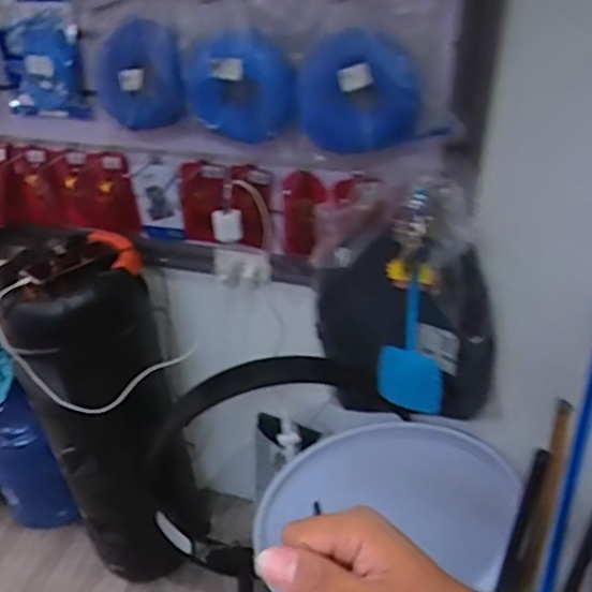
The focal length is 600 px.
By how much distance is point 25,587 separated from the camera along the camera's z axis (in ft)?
4.928

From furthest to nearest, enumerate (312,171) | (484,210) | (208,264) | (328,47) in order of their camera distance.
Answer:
(208,264) → (312,171) → (484,210) → (328,47)

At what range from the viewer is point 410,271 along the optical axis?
1008 millimetres

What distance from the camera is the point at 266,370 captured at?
1.233 m

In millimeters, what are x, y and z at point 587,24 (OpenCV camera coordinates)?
(269, -251, 550)

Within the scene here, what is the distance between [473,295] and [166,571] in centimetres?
101.2

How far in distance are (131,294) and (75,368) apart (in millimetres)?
164

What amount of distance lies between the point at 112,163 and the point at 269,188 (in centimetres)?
30.9

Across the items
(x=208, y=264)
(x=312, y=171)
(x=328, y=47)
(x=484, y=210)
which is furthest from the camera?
(x=208, y=264)

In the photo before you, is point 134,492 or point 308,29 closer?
point 308,29

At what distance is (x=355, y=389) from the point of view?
3.956 ft

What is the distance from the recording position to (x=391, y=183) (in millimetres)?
936

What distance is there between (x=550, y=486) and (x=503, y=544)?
0.198m

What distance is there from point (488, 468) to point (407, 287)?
0.477 metres

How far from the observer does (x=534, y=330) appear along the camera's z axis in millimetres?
1063

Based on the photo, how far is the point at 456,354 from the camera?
43.78 inches

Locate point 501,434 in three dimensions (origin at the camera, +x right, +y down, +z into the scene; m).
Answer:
(0.441, 0.298, 1.279)

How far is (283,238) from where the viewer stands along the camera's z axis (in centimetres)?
108.7

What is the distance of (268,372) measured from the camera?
122.9cm

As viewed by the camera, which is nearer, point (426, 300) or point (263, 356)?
point (426, 300)

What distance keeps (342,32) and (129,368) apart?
709 mm

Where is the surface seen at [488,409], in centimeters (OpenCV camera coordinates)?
(40.1, 23.6, 124.3)

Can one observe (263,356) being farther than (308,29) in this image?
Yes
